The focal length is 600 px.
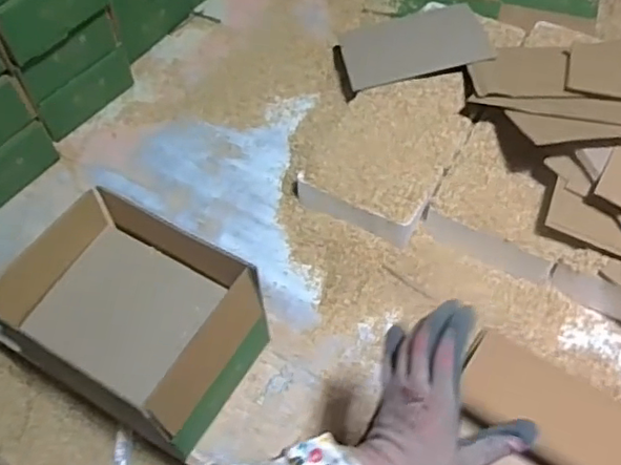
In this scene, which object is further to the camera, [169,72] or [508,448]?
[169,72]

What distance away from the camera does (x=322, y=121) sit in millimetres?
996

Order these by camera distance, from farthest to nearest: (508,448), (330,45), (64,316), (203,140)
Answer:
(330,45) > (203,140) > (64,316) > (508,448)

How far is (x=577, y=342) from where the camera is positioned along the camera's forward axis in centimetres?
79.8

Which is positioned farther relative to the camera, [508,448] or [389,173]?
[389,173]

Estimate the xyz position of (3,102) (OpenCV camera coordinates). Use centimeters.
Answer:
(-44.3, -18.7, 85.3)

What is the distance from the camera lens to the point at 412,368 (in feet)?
1.531

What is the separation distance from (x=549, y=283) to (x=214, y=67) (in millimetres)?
684

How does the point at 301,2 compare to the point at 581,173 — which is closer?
the point at 581,173

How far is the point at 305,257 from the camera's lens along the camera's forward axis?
877mm

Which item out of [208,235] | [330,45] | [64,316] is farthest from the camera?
[330,45]

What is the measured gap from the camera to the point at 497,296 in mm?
831

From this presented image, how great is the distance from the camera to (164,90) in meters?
1.063

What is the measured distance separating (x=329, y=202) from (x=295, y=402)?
282mm

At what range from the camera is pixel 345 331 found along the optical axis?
0.811 meters

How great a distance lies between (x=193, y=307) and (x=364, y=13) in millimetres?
726

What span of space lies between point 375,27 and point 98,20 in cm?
47.3

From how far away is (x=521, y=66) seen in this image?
3.078ft

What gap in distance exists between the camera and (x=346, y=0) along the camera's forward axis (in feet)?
3.915

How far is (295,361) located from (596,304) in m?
0.420

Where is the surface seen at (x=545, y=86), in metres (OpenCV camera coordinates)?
(0.346, -0.214, 0.890)

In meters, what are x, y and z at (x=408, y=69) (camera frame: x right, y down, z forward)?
(0.160, -0.268, 0.991)

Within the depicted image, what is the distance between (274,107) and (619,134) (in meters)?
0.540
